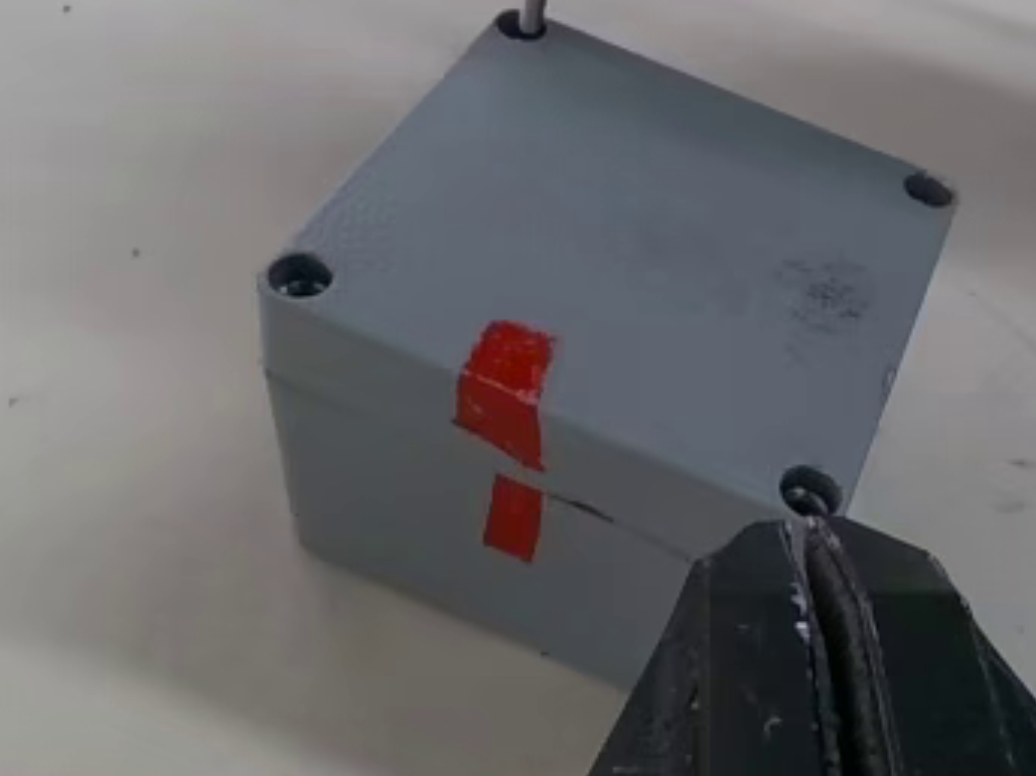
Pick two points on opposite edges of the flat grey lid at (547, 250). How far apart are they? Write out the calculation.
Actual size ~ 7.4 cm
Edges: (358, 175), (889, 387)
Size in pixels = sqrt((889 - 358)**2 + (387 - 175)**2) = 572 px
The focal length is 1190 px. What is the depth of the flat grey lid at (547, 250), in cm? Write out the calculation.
Depth = focal length * actual size / size in pixels = 1190 * 7.4 / 572 = 15.4 cm
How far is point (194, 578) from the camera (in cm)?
17.6
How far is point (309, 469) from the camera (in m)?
0.164
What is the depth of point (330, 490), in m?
0.166
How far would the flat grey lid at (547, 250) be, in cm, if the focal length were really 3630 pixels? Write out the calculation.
Depth = focal length * actual size / size in pixels = 3630 * 7.4 / 572 = 47.0 cm
